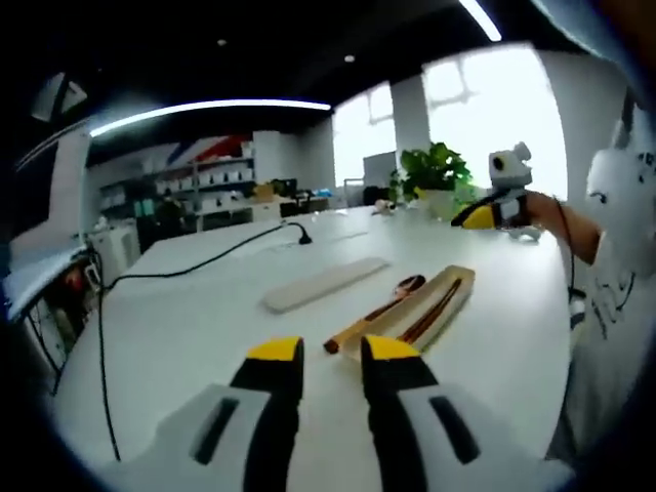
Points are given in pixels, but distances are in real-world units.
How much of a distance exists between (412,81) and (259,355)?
3374 mm

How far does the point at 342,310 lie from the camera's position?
26.0 cm

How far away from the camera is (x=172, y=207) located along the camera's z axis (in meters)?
3.25

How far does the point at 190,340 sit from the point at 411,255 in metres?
0.42

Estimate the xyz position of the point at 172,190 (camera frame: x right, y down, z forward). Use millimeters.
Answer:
(-3490, -1156, 3579)

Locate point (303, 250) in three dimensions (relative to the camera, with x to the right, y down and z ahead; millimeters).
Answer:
(-73, 17, 523)

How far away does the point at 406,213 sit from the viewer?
106.2cm

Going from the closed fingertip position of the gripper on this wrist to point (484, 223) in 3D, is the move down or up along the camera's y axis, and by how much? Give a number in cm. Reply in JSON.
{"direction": "up", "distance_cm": 7.7}

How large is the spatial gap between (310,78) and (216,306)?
3914mm

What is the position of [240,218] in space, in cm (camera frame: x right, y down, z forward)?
(-196.5, -51.9, 419.8)

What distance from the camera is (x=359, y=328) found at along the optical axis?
0.691ft

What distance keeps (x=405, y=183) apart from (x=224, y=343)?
3.281 feet

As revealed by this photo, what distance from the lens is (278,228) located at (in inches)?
21.33

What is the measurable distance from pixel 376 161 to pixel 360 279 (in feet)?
9.03

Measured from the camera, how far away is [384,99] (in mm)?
2802

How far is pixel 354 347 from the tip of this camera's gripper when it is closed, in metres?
0.07

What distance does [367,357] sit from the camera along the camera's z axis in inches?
3.54

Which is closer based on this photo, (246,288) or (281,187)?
(246,288)

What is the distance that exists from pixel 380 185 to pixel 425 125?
1.05 metres

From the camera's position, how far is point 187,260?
483mm

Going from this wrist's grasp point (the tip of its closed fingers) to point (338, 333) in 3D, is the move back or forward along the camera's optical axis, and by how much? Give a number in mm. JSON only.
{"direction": "forward", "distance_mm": 80}

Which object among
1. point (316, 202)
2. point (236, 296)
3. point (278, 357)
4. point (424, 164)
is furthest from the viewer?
point (316, 202)

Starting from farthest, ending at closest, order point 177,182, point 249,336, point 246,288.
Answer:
point 177,182 → point 246,288 → point 249,336

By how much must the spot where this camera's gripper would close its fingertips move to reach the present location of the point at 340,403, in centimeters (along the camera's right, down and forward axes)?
(0.8, 6.8, 0.3)

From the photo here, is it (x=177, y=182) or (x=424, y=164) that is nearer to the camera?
(x=424, y=164)

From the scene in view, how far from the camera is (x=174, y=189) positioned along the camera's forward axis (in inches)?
142.11

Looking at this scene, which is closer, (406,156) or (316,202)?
(406,156)
